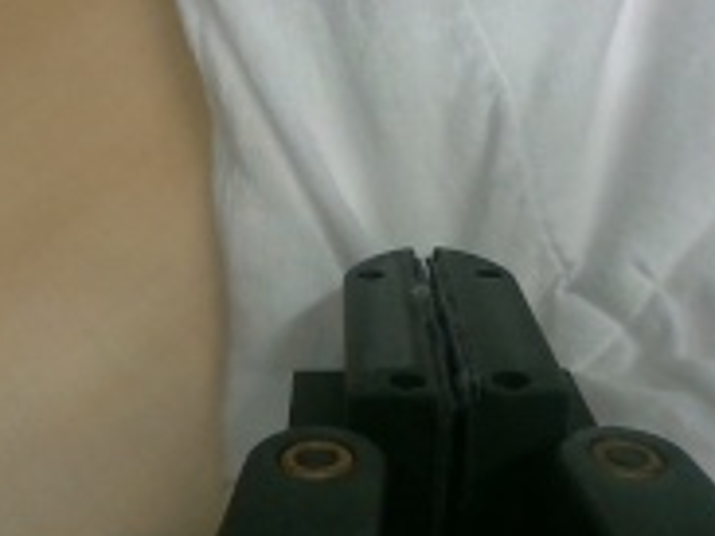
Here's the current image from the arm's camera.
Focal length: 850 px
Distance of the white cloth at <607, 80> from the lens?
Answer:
Approx. 12.9 cm
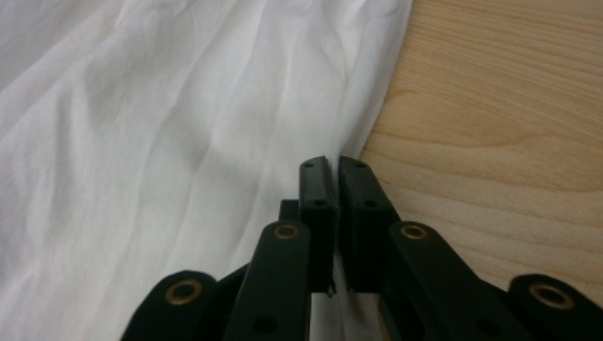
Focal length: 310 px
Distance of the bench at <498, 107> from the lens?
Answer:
Approx. 13.3 cm
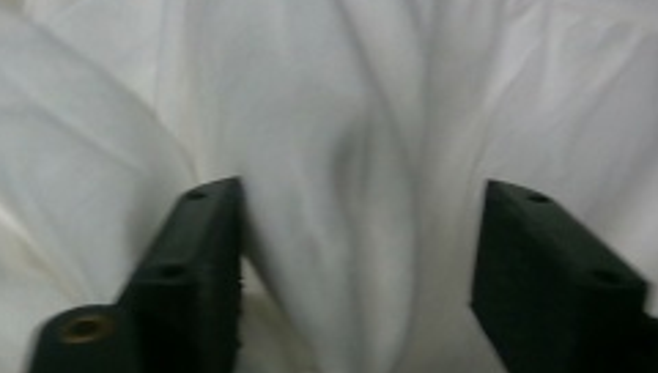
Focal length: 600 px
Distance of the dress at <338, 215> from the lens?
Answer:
Approx. 11.0 cm
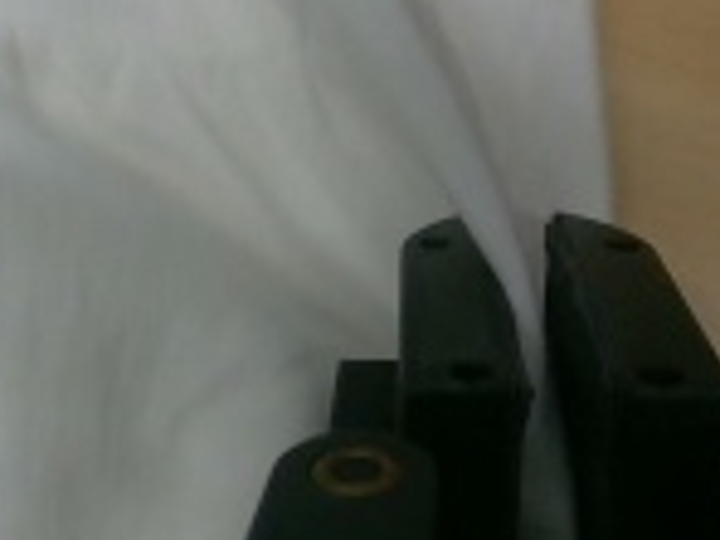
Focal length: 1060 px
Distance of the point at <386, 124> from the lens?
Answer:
Approx. 12.1 cm
